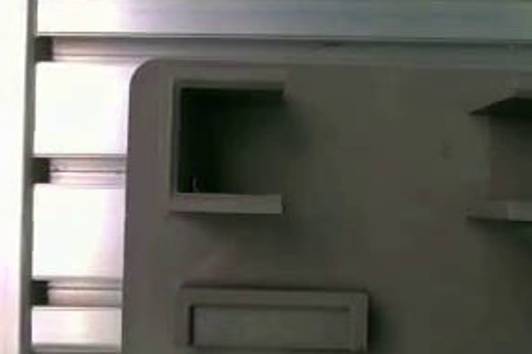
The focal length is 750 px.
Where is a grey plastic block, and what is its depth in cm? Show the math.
Pixel: (220, 319)
Endpoints: (178, 317), (365, 321)
Span in the image = sqrt((365 - 178)**2 + (321 - 317)**2) = 187 px
True span ~ 5.7 cm
Distance = focal length * true span / span in the image = 750 * 5.7 / 187 = 22.9 cm
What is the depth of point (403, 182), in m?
0.237
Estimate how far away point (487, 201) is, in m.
0.235
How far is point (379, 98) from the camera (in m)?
0.238
